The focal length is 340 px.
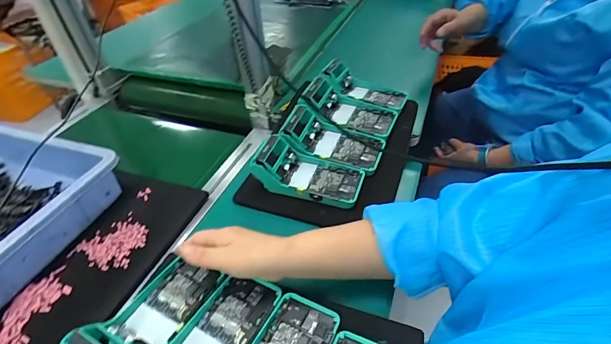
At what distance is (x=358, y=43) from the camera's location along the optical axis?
0.984 meters

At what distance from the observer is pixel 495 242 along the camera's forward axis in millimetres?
314

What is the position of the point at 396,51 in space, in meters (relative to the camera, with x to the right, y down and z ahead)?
(0.281, -0.369, 1.047)

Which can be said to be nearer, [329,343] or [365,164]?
[329,343]

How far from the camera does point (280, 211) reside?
0.534 metres

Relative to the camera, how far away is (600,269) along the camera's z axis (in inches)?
8.03

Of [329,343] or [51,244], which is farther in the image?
[51,244]

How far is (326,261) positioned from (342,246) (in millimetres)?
24

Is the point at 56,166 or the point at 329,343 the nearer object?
the point at 329,343

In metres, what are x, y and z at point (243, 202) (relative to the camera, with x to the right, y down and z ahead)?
(-0.099, 0.049, 0.548)

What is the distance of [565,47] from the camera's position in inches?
23.43

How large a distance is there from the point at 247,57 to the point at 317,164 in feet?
0.750

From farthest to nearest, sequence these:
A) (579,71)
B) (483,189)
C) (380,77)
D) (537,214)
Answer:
(380,77), (579,71), (483,189), (537,214)

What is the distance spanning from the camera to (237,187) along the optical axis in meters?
0.547

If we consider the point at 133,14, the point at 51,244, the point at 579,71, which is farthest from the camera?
the point at 133,14

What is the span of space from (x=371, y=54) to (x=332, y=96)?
509 mm

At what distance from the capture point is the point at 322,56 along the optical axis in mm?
902

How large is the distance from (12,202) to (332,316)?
1.778 ft

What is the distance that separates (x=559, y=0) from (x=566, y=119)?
209mm

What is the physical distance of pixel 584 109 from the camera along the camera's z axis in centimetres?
59.8

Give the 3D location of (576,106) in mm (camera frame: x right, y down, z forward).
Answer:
(492, -120, 620)

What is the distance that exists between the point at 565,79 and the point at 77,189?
831 millimetres

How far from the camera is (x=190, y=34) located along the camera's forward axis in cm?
130.2
